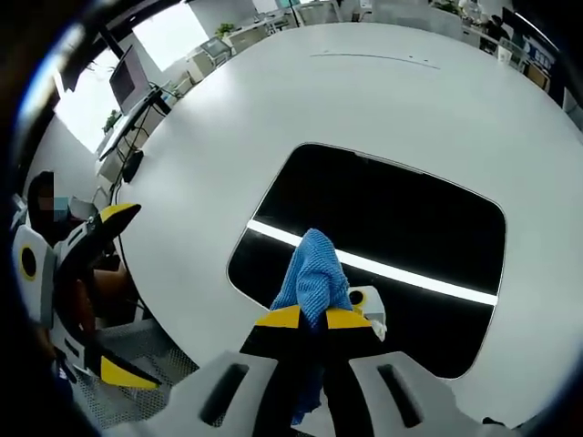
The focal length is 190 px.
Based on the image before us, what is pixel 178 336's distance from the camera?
0.489ft

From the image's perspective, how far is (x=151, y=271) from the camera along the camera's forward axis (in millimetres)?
194

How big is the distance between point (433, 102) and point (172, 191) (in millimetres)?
407

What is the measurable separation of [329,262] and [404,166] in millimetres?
120

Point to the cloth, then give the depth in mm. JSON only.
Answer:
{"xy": [312, 271], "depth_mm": 106}

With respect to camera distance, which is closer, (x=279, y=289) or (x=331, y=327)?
(x=331, y=327)

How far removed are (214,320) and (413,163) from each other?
0.240 meters

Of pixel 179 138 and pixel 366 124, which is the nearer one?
pixel 366 124

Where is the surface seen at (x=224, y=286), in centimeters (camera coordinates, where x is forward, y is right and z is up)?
(15.9, -7.1, -5.9)

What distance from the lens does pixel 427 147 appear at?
0.160 metres

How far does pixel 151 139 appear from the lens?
416mm

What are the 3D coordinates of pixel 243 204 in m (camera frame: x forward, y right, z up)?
(0.189, -0.059, 0.018)

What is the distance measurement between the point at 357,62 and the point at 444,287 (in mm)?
405

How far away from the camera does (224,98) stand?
0.332 m

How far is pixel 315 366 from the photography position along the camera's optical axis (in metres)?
0.077

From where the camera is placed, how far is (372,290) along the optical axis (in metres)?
0.121

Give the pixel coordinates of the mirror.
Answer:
[410,215]

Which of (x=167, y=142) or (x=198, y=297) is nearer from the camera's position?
(x=198, y=297)

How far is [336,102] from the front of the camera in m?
0.222
